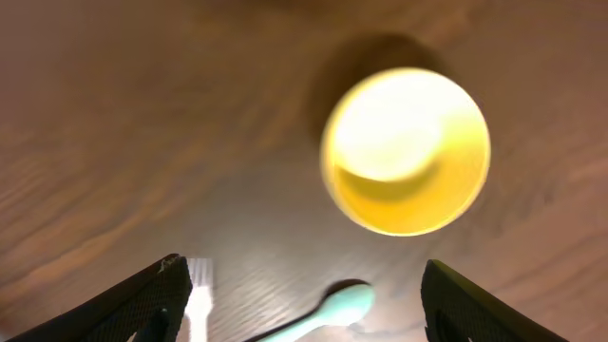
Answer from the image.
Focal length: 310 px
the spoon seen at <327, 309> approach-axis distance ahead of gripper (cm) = 13.0
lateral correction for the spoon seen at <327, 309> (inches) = right by 0.9
